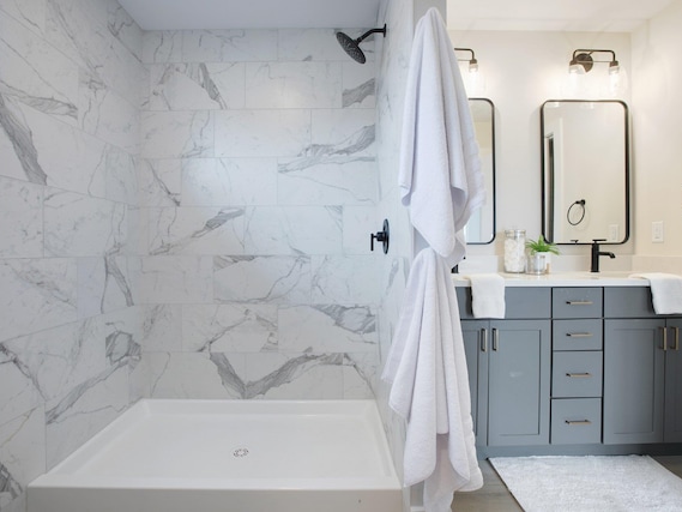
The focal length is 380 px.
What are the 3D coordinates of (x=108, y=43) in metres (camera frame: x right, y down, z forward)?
(-1.19, -1.09, 1.92)

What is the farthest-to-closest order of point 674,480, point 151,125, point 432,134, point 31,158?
point 151,125 → point 674,480 → point 31,158 → point 432,134

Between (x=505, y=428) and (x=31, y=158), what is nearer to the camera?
(x=31, y=158)

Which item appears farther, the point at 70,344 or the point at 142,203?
the point at 142,203

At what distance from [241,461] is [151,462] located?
412 mm

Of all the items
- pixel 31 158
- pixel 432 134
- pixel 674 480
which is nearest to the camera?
pixel 432 134

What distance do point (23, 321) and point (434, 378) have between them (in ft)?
4.88

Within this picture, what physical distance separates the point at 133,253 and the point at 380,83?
66.6 inches

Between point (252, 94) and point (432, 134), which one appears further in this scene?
point (252, 94)

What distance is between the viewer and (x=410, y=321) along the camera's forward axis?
3.96ft

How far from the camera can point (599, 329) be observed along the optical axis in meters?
1.93

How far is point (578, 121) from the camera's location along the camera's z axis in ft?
7.96

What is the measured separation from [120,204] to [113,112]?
48 centimetres

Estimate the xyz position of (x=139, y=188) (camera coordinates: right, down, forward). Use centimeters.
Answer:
(-119, -40, 221)

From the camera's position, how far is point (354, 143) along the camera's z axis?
2.23m

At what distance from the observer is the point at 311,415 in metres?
2.18

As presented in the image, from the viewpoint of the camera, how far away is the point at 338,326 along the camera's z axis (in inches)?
88.0

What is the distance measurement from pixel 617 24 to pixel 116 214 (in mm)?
3203

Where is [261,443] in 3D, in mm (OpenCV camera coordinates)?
(-402, 950, 1912)

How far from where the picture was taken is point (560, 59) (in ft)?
8.01

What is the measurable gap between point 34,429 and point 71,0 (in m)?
1.82

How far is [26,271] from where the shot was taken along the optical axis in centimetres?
141

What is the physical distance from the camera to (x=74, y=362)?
5.45ft
